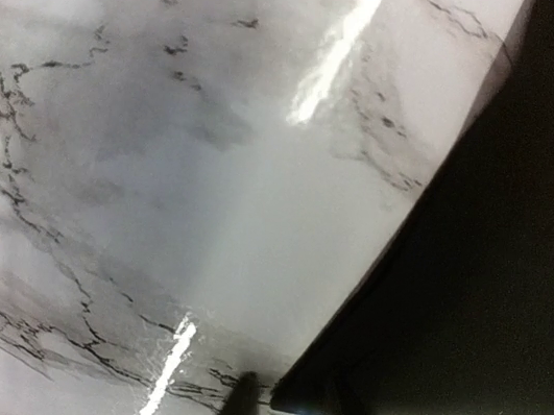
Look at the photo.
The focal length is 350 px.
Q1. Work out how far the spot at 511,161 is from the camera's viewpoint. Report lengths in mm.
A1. Roughly 72mm.

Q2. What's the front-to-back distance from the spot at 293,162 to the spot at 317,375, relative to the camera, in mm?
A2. Around 23mm deeper.

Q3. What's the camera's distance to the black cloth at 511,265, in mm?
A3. The depth is 84mm.

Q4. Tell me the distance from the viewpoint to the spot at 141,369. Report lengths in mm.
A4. Its depth is about 88mm.

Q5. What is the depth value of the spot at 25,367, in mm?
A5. The depth is 87mm.

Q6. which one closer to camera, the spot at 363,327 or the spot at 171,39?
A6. The spot at 171,39 is nearer the lens.

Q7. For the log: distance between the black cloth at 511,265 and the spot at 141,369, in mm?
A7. Roughly 110mm in a straight line.

